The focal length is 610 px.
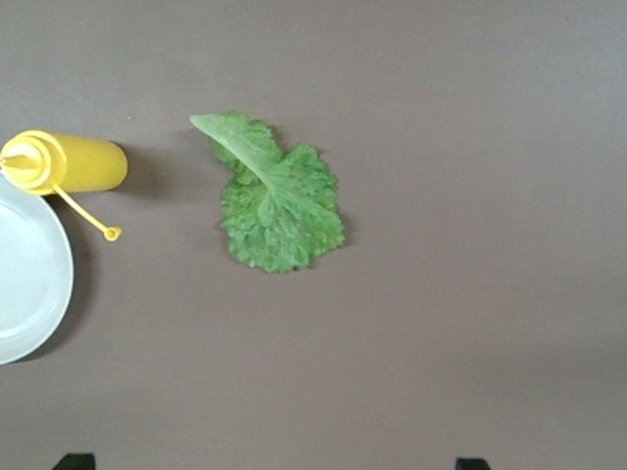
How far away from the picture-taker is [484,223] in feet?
1.894

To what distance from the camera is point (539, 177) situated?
570 millimetres

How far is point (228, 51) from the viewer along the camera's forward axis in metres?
0.572

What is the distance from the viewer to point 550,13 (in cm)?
55.3

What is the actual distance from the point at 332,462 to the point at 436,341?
6.44 inches

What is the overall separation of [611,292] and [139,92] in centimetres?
48.8

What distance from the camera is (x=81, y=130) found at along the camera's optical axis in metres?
0.588

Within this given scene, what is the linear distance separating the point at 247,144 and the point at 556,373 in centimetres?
36.9

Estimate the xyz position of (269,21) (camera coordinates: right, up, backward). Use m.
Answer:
(-0.041, 0.197, -0.567)

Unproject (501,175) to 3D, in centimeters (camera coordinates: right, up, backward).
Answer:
(17.6, 5.5, -57.2)

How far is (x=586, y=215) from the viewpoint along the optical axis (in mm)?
571

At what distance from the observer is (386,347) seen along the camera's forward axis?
59.6cm

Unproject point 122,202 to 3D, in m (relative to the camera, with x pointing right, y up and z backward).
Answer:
(-0.185, 0.031, -0.594)

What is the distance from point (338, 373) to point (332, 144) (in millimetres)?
223

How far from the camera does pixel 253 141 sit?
55.3 centimetres

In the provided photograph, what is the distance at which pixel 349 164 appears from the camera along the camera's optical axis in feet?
1.899

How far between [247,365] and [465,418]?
223 mm

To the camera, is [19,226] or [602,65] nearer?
[602,65]

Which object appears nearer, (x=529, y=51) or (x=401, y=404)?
(x=529, y=51)

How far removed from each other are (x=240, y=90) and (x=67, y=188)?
0.609 feet
